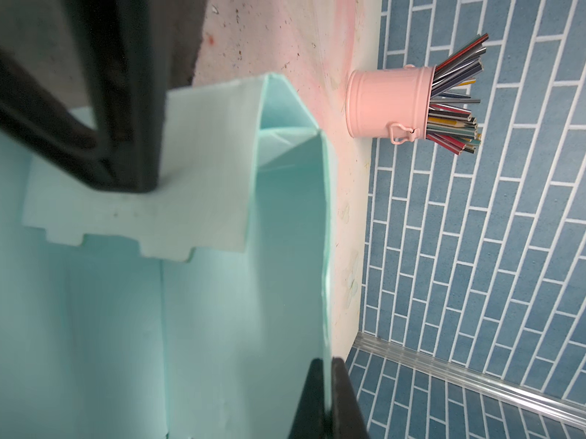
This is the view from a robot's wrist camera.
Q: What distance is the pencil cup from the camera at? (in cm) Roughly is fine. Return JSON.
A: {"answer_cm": 35}
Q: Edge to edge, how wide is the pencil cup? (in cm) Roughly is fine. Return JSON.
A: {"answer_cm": 12}
